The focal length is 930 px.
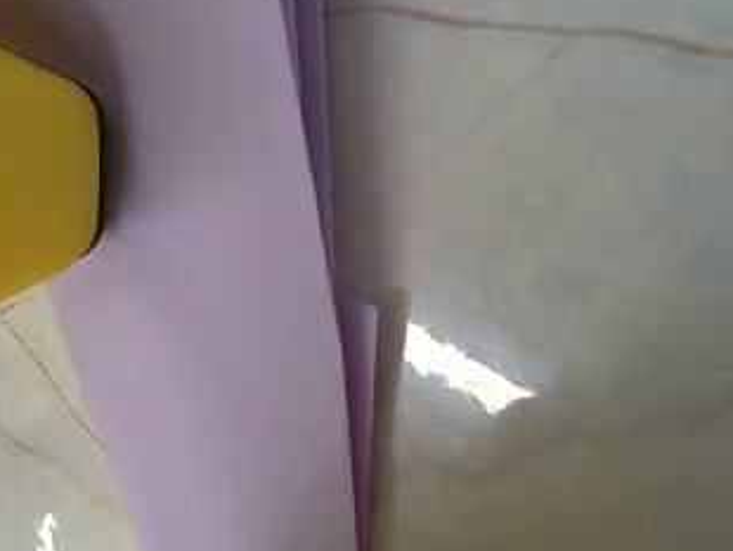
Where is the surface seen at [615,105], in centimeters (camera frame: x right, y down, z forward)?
(1.5, -1.0, 5.9)

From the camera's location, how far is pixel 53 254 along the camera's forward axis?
7.6 centimetres

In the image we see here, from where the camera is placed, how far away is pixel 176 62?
2.99 inches

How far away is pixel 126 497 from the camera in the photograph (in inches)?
3.74

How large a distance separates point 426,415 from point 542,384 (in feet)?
0.033

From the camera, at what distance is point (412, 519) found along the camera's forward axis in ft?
0.246

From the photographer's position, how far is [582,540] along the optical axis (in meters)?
0.067

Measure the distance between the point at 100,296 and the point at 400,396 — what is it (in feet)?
0.108

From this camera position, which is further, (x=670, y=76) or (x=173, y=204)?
(x=173, y=204)

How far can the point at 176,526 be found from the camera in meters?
0.090

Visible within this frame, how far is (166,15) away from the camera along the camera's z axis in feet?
0.247

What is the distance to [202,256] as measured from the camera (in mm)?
79

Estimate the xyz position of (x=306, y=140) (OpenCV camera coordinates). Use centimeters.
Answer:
(-0.5, -1.0, 7.1)

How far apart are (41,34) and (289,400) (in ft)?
0.134

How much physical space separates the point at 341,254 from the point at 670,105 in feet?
0.086

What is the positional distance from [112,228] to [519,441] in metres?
0.041

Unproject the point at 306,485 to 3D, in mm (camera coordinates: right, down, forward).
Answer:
(-5, 18, 79)

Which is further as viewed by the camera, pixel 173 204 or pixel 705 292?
pixel 173 204

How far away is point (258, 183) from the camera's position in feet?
0.244

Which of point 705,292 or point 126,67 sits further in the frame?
point 126,67
